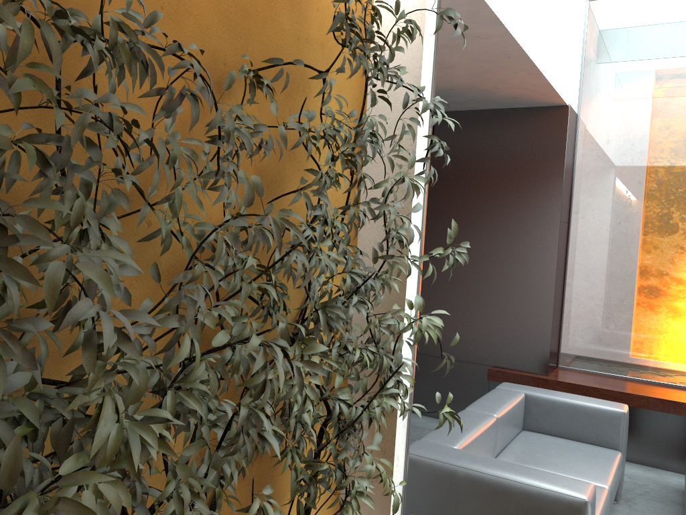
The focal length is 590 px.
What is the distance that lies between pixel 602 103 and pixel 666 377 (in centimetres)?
254

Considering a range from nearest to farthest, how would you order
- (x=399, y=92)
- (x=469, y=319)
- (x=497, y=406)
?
(x=399, y=92), (x=497, y=406), (x=469, y=319)

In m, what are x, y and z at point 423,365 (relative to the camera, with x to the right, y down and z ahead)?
(0.80, 1.07, 5.90)

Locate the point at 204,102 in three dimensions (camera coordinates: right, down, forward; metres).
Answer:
(-0.41, -0.46, 1.75)

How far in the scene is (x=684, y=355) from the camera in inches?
204

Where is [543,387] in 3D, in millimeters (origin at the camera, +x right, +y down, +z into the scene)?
(1761, 1138, 5215)

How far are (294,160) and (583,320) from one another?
431 cm

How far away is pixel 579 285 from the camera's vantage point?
561 cm

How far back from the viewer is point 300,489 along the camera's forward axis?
77.0 inches

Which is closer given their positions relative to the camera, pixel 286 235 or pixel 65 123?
pixel 65 123

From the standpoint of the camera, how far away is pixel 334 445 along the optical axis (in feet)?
6.62

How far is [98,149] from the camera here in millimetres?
1123

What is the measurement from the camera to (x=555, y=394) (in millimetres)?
4372

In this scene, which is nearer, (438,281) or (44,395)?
(44,395)

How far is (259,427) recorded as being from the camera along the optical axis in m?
1.34

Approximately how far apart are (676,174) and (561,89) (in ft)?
4.35

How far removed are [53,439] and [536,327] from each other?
484 centimetres

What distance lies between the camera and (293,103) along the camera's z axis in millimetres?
2137

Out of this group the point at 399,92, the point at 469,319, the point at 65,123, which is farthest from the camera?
the point at 469,319

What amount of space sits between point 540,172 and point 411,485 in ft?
11.0

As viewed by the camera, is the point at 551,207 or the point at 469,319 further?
the point at 469,319

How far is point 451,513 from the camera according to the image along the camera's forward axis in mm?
2868

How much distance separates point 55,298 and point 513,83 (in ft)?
14.5
